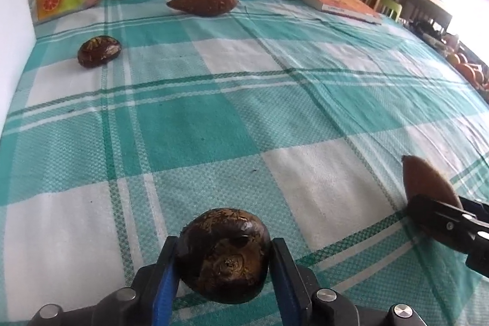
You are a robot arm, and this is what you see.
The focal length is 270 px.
- To make space for a caption beside the orange book near [340, 3], away from the dark round fruit near [223, 249], should the image be padded on the right or left edge?
- right
- Putting the dark round fruit near [223, 249] into the spot the orange book near [340, 3] currently occupies means moving it which way in the image, right or left?
- right
- If this were one lens of a stereo pair, which would show the smaller disparity between left and right images: the dark round fruit near [223, 249] or the orange book near [340, 3]?
- the orange book
- In a camera coordinate system whose z axis points into the scene, would the orange book near [340, 3] sit at a higher z than the dark round fruit near [223, 249]?
- yes
- A scanner reads this picture one horizontal line at a time, beginning with the bottom line. Which of the dark round fruit near [223, 249] or the orange book near [340, 3] does it reach first?
- the dark round fruit
